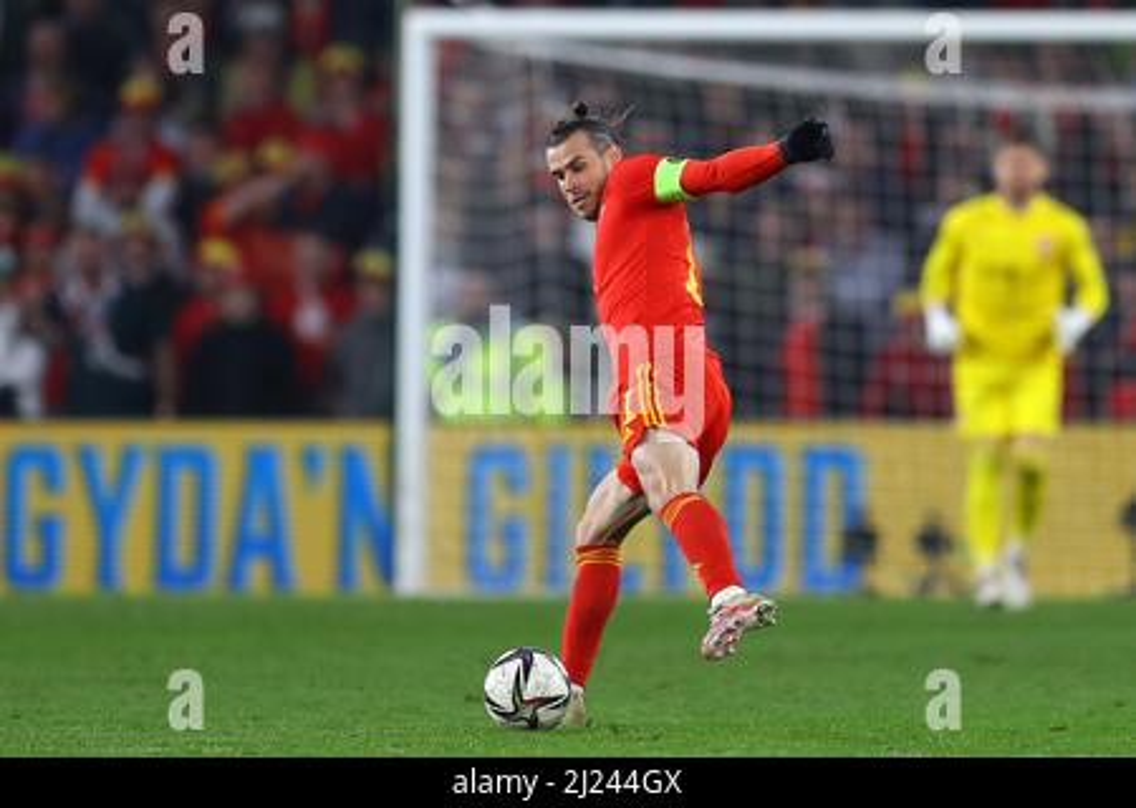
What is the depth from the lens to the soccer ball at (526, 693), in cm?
877.3
